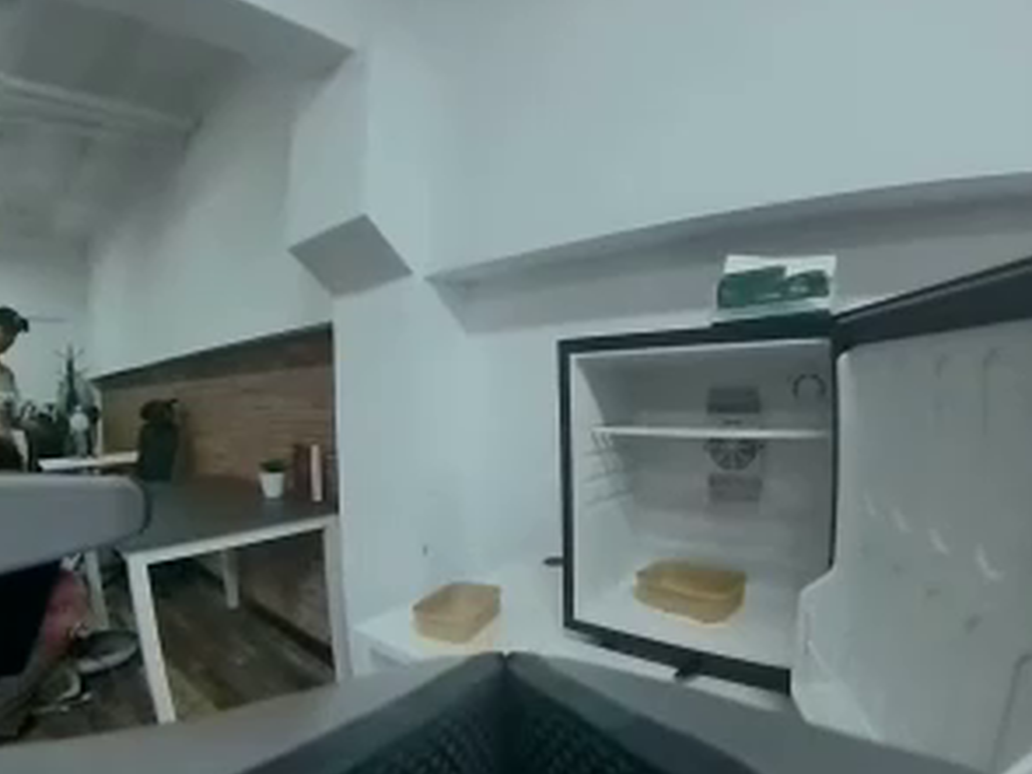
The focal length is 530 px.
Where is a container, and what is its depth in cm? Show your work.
Location: (690, 590)
Opposite edges: (638, 580), (741, 601)
Size in pixels = √((741 - 638)² + (601 - 580)²) = 105 px
Physical size ≈ 16.6 cm
Distance = focal length × physical size / size in pixels = 530 × 16.6 / 105 = 83.8 cm
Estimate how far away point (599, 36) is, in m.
1.021
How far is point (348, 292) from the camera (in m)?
1.570
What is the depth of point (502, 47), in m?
1.189
